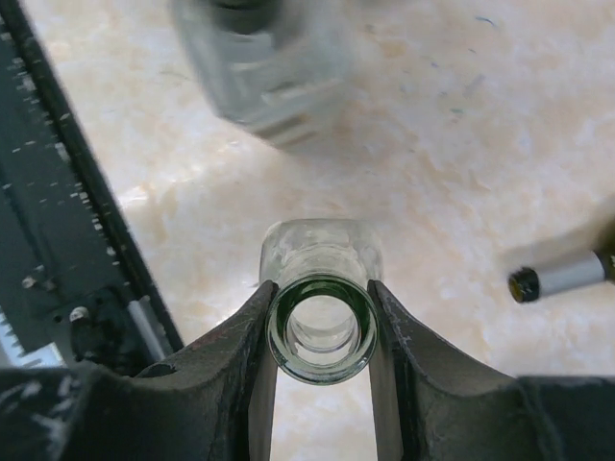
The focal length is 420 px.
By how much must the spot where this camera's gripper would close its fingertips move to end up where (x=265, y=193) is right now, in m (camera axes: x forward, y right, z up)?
(0.226, -0.043, 0.054)

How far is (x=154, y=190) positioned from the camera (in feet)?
1.243

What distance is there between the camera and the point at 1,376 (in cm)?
3.6

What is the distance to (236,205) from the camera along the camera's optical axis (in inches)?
14.82

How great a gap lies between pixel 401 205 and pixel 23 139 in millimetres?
335

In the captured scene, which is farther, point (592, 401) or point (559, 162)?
point (559, 162)

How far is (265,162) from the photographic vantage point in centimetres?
37.1

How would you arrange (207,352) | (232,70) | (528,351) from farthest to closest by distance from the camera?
(528,351), (232,70), (207,352)

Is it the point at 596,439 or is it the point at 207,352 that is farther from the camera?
the point at 207,352

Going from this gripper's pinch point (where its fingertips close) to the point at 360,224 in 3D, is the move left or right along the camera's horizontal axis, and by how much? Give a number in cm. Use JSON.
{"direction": "right", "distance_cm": 4.2}

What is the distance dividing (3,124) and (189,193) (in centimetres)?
16.9

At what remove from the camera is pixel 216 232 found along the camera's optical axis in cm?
38.0

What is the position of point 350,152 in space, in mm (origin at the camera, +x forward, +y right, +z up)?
(367, 38, 69)

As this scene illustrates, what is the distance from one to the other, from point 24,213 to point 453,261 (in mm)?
386

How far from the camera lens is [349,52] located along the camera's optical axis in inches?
14.07

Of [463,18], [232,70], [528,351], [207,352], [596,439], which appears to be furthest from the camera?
[528,351]

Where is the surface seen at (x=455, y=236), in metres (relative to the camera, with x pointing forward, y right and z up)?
(0.370, 0.136, -0.006)

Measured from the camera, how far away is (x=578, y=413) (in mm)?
31

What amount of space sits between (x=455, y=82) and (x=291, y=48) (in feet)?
0.804

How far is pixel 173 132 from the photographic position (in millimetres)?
372

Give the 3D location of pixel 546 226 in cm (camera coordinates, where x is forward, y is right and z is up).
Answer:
(36.5, 22.0, 0.4)

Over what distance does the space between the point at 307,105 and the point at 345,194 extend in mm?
184

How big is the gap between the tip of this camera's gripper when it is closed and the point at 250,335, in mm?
60

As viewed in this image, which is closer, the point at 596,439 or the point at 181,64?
the point at 596,439

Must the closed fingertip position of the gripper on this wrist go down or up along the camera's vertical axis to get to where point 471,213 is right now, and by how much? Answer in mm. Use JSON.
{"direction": "up", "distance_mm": 37}

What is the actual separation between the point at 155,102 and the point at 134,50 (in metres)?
0.046

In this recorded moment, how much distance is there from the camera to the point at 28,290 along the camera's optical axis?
1.265 ft
